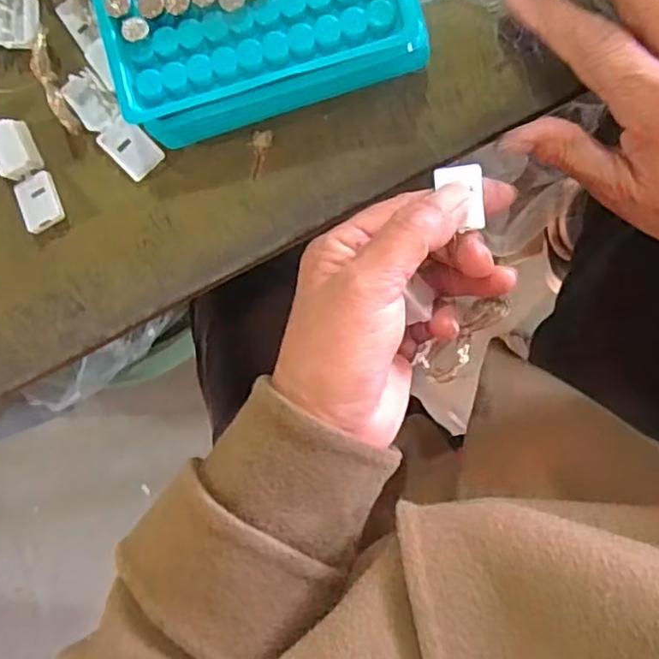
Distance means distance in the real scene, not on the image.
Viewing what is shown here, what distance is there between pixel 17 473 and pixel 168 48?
1.024 meters

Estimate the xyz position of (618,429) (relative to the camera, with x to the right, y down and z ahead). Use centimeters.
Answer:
(16.0, 5.5, 35.2)

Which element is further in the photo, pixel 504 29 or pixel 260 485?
pixel 504 29

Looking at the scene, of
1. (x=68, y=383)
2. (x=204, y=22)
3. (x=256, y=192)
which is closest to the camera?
(x=204, y=22)

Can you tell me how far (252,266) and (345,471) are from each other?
115 millimetres

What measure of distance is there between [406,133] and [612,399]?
213mm

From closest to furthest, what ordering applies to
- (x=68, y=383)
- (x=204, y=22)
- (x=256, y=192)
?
(x=204, y=22)
(x=256, y=192)
(x=68, y=383)

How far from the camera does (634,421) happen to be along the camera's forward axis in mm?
382

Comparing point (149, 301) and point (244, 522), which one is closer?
point (244, 522)

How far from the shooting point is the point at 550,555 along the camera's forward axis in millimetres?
210

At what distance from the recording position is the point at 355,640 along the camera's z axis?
218mm

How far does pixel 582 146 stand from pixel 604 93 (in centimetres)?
2.5

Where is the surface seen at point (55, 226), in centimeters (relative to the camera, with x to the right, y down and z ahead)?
(-13.5, -5.1, 32.6)

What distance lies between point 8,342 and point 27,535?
940 millimetres

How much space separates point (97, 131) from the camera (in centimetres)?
31.0

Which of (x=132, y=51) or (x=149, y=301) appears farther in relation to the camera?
(x=149, y=301)

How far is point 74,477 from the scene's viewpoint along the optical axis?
1.140m

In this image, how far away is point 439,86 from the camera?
0.292 metres

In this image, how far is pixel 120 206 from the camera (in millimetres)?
318

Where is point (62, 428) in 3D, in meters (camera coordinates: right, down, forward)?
(-0.445, 0.164, 1.117)

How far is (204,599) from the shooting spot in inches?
9.89

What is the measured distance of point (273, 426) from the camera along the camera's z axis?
0.252m

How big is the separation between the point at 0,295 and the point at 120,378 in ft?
1.911
